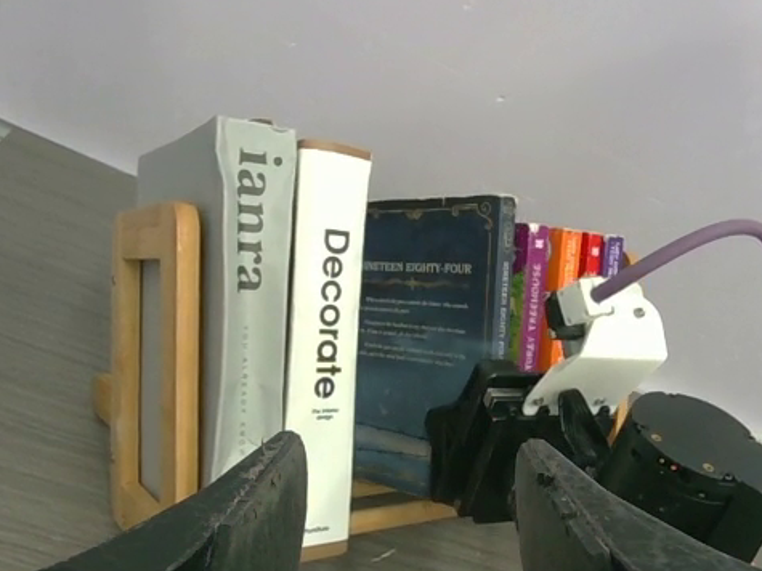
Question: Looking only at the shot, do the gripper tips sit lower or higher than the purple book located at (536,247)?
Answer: Lower

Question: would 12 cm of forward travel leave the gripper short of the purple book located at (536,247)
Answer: Yes

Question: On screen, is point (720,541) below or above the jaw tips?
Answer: Below

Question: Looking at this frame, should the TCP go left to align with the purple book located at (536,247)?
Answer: No

